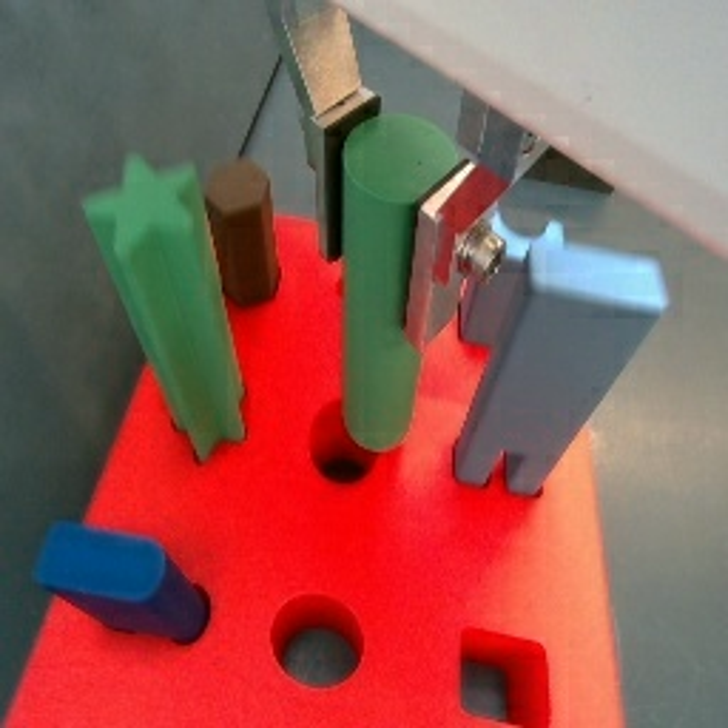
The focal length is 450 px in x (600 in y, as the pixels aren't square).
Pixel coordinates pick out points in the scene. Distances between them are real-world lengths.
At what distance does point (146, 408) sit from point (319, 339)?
0.302 ft

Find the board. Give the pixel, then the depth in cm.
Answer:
[285, 541], 19.6 cm

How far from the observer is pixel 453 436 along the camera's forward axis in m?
0.223

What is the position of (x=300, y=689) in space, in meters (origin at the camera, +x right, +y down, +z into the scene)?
(-0.021, 0.093, 0.171)

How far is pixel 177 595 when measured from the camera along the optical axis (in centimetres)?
15.3

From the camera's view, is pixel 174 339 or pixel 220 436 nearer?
pixel 174 339

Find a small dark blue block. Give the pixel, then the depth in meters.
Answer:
(120, 581), 0.137 meters

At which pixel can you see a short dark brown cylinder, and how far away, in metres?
(240, 228), 0.220 metres

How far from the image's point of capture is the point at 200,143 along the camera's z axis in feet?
1.142

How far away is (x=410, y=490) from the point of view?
20.9 centimetres

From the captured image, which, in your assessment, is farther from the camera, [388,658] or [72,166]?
[72,166]

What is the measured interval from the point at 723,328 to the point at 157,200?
388mm

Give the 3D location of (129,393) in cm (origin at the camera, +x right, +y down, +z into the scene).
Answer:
(-13.6, 1.2, 26.7)

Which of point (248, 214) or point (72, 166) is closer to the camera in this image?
point (248, 214)

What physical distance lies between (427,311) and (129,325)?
0.709 feet

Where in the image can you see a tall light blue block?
(558, 356)

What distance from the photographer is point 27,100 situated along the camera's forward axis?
0.826 feet

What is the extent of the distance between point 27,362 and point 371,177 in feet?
0.674

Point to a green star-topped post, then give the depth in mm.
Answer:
[166, 308], 154 mm

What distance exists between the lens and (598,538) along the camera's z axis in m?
0.202

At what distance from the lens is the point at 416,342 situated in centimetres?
14.1

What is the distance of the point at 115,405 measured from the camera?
0.259 meters
